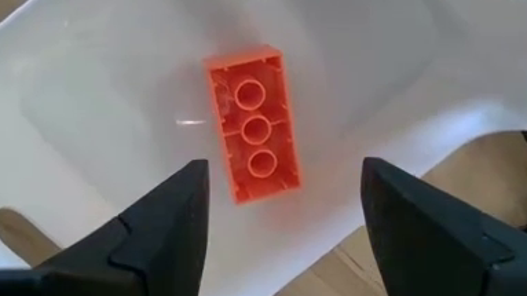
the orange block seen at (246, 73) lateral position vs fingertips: 0.011m to the left
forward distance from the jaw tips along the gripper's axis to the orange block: 0.086m
